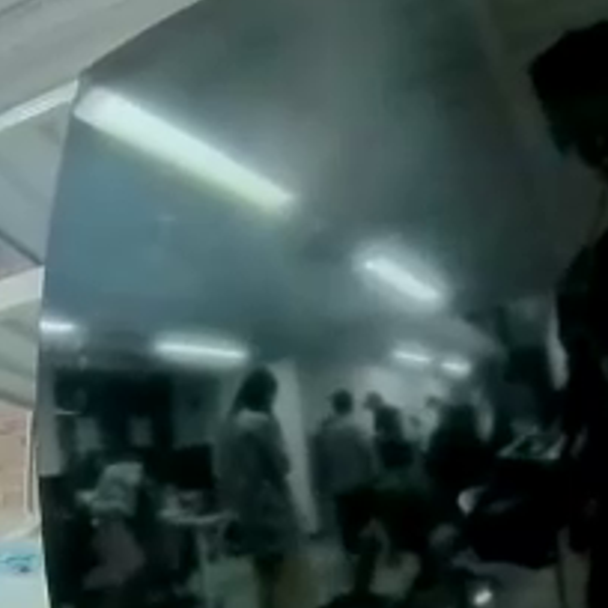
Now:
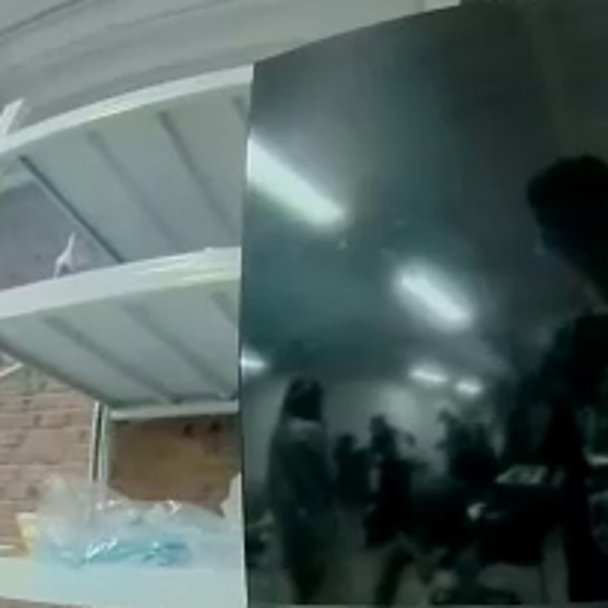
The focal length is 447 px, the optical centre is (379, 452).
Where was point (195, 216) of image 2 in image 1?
hidden
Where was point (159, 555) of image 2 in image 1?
[13, 566]
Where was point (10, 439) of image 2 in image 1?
out of view
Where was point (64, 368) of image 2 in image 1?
out of view
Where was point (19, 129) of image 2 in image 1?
out of view
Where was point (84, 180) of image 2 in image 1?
out of view
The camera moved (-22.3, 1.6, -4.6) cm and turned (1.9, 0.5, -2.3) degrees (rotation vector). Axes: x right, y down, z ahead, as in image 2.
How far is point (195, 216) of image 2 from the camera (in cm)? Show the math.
Same point in image 1: hidden, so can't triangulate
Depth by eye: about 105.8 cm
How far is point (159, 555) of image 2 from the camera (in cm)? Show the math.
Same point in image 1: (13, 566)
Lens distortion: too large to triangulate
Depth by eye: about 53.4 cm
